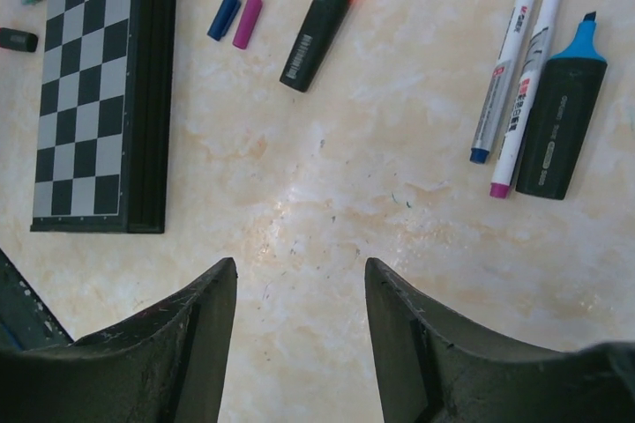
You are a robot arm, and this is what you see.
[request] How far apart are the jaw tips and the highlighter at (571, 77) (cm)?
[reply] 17.4 cm
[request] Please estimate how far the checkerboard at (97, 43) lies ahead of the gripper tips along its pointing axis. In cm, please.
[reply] 27.8 cm
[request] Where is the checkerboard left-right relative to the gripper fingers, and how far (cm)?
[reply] 20.0 cm to the left
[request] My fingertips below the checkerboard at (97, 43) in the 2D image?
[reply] yes
